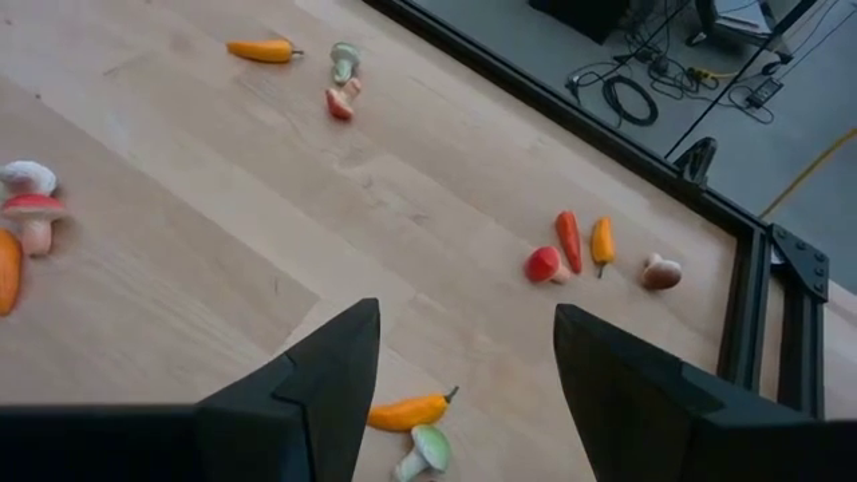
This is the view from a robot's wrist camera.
Q: How far ahead of the fingertips is the red-capped mushroom at 542,268, measured along the gripper's pointing direction? Use a full sentence.
A: Measured along the approach axis, the fingertips are short of the red-capped mushroom at 542,268 by 21 cm.
Q: What is the depth gap between the gripper fingertips and the red pepper at 567,222, along the approach direction only? Use a full sentence.
A: The approach-axis offset between the TCP and the red pepper at 567,222 is 25 cm.
Q: How far is the red-capped mushroom at 542,268 laterally from where the fingertips are? Use a full sentence.
A: The horizontal offset in the image from the tool tip to the red-capped mushroom at 542,268 is 7 cm to the right.
Q: For alignment with the red pepper at 567,222, would you move the gripper left or right? Use a full sentence.
A: For alignment with the red pepper at 567,222, the direction of travel is right.
